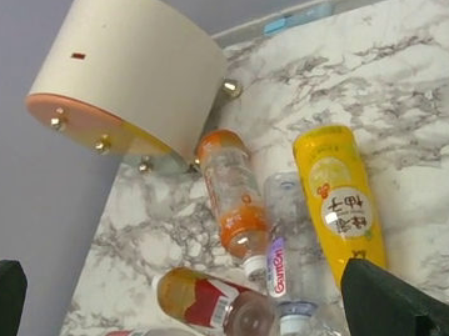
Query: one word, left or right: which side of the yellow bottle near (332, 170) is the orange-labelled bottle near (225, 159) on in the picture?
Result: left
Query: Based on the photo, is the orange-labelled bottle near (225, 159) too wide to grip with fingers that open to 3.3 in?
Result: No.
